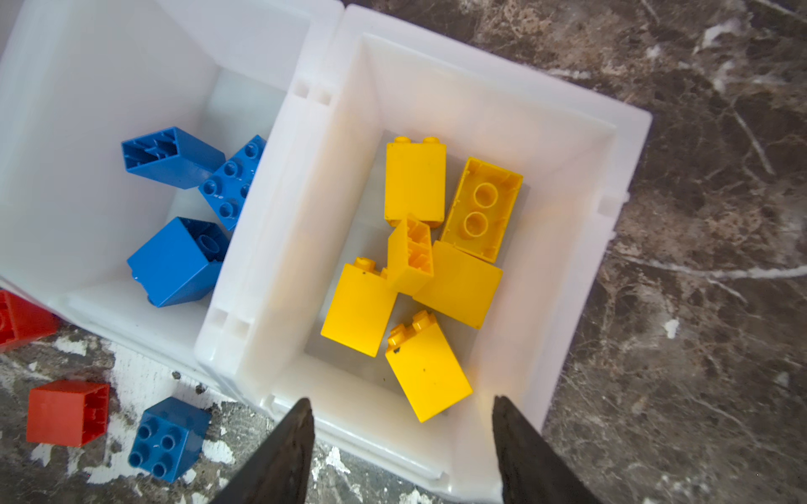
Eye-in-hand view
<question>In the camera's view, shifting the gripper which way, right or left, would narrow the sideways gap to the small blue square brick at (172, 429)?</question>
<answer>left</answer>
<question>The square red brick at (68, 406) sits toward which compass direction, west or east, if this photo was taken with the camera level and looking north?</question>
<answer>west</answer>
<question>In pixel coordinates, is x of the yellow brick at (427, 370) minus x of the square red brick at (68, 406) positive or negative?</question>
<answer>positive</answer>
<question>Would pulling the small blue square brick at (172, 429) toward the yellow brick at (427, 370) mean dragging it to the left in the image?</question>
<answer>no</answer>
